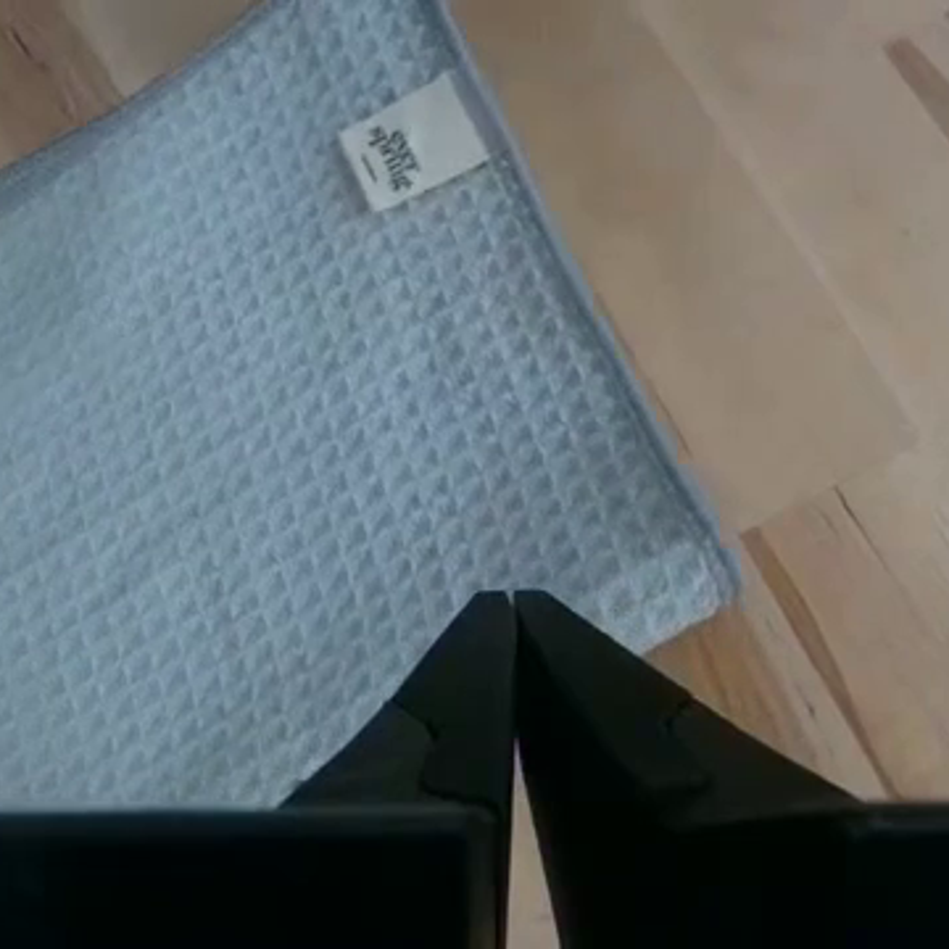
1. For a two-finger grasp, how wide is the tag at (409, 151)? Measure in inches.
1.3 in
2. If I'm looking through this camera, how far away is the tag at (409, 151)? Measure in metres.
0.220 m
